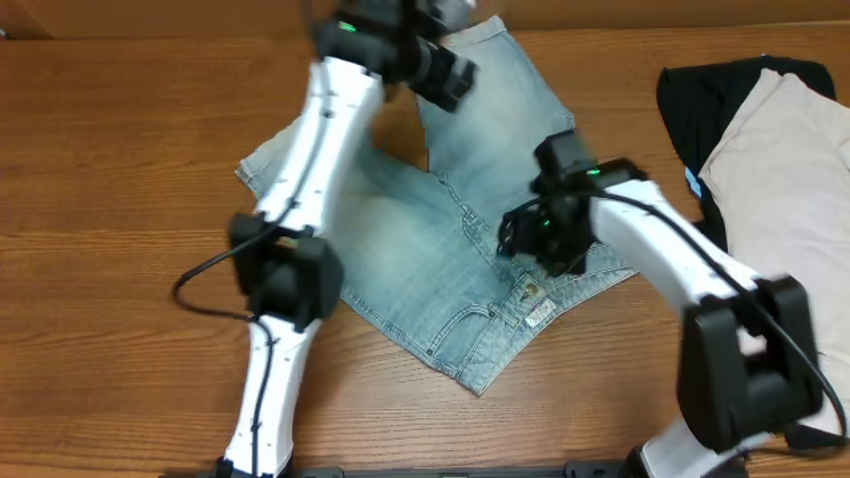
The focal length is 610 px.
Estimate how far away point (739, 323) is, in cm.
49.1
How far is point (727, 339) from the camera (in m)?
0.450
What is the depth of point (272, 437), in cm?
65.4
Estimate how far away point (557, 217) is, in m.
0.736
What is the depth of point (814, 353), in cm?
46.2
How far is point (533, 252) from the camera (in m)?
0.785
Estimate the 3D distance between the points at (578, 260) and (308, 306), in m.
0.379
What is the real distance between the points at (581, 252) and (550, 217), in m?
0.086
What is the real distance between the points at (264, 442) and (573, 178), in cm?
43.6
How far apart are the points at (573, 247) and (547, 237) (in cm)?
3.4
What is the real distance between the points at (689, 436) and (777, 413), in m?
0.106
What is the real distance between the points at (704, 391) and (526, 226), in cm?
36.5
